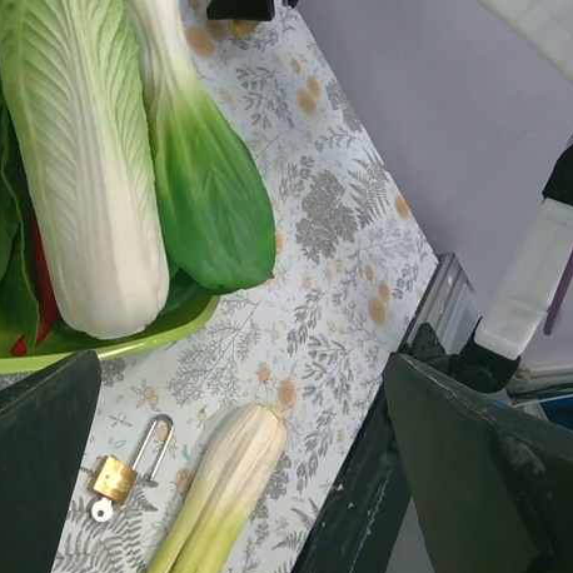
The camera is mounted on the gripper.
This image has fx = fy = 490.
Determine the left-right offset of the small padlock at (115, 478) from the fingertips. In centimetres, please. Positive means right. -9.7
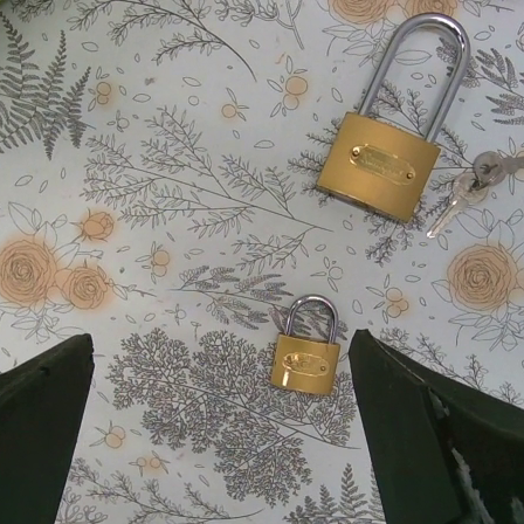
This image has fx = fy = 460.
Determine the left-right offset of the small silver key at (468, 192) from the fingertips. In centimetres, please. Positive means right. +14.2
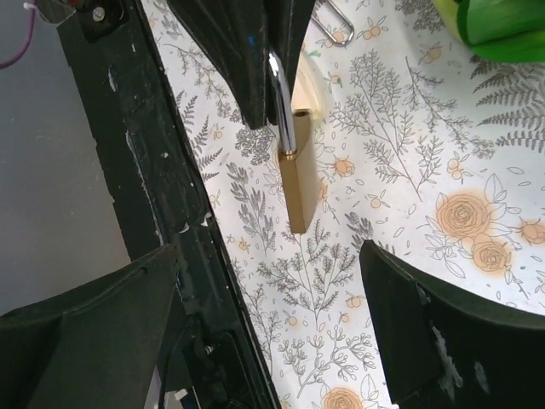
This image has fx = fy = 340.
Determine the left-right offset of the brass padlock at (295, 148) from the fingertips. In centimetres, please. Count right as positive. +1.3
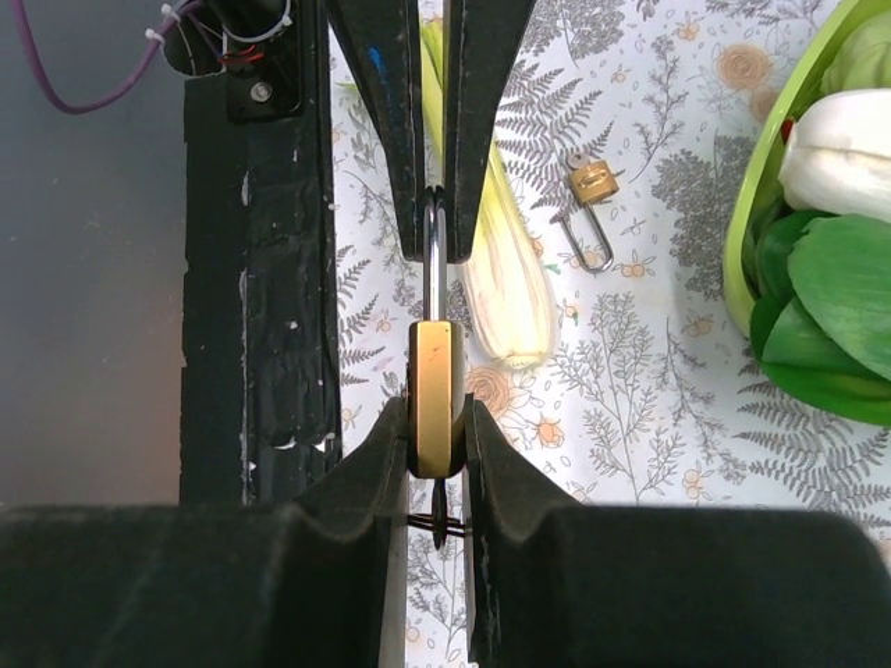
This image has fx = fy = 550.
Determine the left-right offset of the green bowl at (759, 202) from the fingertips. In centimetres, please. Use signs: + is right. +19.0
